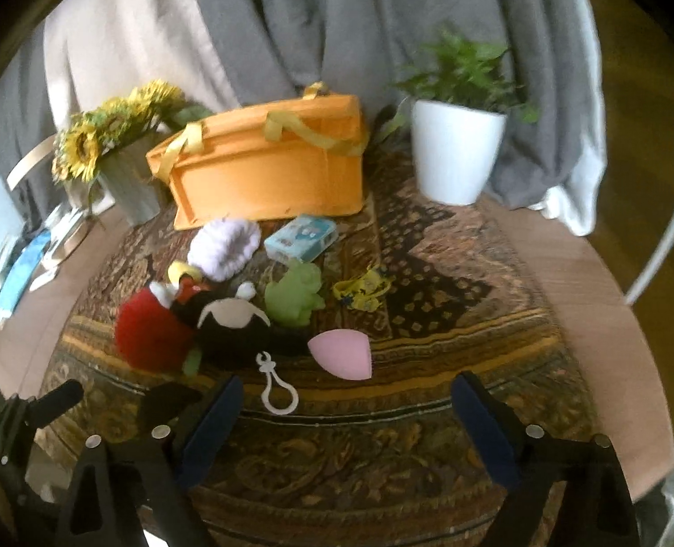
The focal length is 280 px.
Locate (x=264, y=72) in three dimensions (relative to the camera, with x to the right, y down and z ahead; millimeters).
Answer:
(-133, -365, 386)

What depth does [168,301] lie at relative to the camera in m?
0.194

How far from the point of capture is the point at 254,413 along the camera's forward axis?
0.188 m

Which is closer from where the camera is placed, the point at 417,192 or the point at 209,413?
the point at 209,413

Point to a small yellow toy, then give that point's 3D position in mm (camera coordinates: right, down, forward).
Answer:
[363,292], at (23, 17, 234)

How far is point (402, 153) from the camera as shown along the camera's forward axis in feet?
1.653

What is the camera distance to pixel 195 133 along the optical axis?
0.273 metres

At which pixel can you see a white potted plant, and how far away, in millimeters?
(455, 150), 320 millimeters

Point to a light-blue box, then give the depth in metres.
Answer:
(301, 237), 0.298 metres

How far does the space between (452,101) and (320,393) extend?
0.390m

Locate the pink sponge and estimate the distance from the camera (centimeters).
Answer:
(341, 353), 19.4 centimeters

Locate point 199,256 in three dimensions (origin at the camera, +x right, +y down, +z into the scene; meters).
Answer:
(-0.152, -0.021, 0.277)

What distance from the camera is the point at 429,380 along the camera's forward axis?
0.198 meters

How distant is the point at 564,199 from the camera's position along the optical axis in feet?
1.119

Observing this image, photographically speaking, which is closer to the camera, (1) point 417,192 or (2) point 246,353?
(2) point 246,353

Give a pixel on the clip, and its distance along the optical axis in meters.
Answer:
(277, 388), 0.202 meters

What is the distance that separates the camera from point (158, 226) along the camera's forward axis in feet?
1.372

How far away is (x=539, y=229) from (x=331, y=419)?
0.402m

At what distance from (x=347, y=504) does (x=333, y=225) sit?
0.276 metres

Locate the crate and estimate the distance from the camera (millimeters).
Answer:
(272, 163), 318 millimeters

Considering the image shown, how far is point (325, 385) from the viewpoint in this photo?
203mm

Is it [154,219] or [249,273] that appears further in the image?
[154,219]

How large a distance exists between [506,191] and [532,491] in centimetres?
45.4
